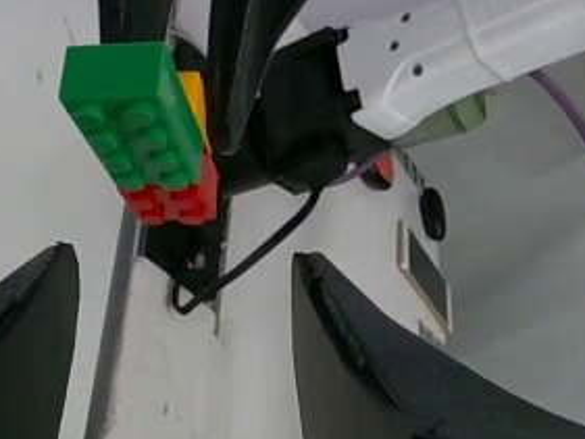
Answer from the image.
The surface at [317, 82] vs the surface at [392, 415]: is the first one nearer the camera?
no
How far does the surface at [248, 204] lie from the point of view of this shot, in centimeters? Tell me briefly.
About 67.6 centimeters from the camera.
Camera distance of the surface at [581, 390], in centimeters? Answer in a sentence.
I'd say 169.4 centimeters.
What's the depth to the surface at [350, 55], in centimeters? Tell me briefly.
49.4 centimeters, roughly.
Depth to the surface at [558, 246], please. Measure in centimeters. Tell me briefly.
Somewhere near 134.9 centimeters.
